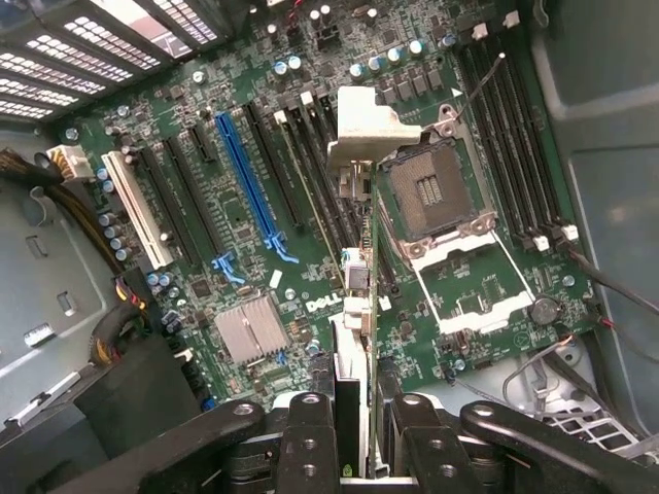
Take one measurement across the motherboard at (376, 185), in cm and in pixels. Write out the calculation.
Physical span ≈ 31.9 cm
Endpoints: (117, 253), (552, 140)
Apparent span = sqrt((552 - 117)^2 + (253 - 140)^2) = 449 px
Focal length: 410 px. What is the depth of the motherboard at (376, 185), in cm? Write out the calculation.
Distance from the camera = focal length * physical span / apparent span = 410 * 31.9 / 449 = 29.1 cm
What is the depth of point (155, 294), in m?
0.30
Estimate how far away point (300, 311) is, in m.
0.31
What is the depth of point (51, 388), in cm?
21.6
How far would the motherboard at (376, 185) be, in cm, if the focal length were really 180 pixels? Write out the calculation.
Distance from the camera = focal length * physical span / apparent span = 180 * 31.9 / 449 = 12.8 cm
